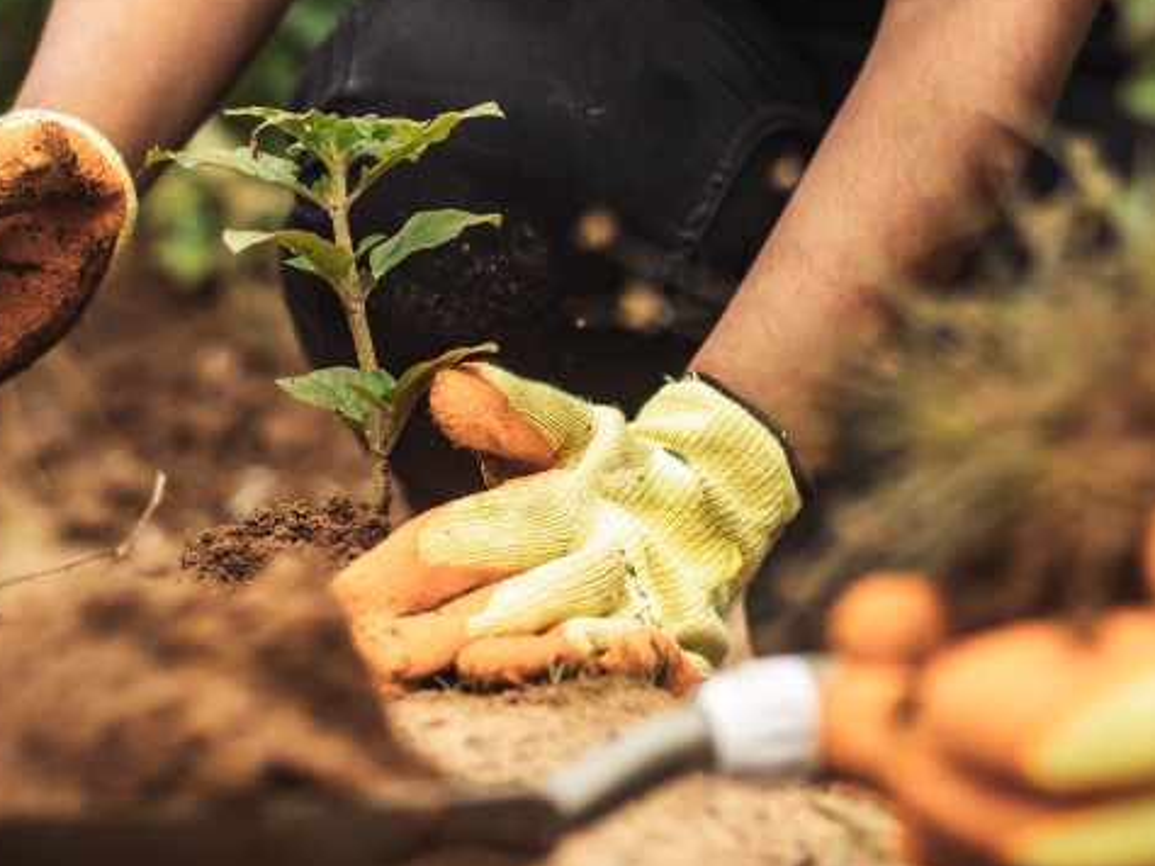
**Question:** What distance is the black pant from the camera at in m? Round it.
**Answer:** 0.77 m.

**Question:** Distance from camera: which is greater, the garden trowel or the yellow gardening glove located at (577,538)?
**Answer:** The yellow gardening glove.

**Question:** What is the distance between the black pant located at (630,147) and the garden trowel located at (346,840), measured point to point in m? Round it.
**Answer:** 0.43 m.

